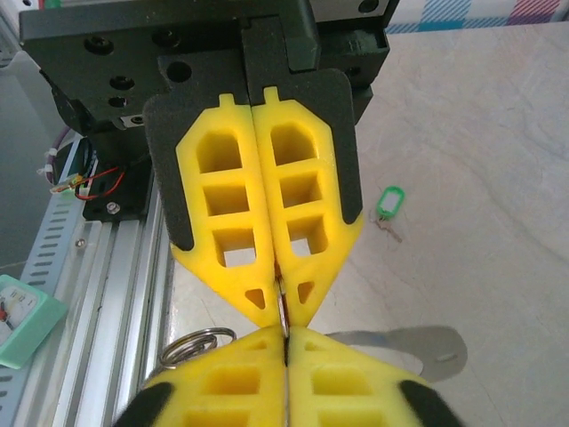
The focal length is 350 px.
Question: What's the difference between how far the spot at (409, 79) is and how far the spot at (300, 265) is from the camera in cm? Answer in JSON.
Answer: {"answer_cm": 43.6}

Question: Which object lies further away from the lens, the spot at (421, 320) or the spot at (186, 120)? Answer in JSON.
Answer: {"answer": "spot at (421, 320)"}

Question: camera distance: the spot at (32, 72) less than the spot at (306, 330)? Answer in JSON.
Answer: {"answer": false}

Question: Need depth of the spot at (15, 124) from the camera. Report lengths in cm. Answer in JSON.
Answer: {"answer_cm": 48.5}

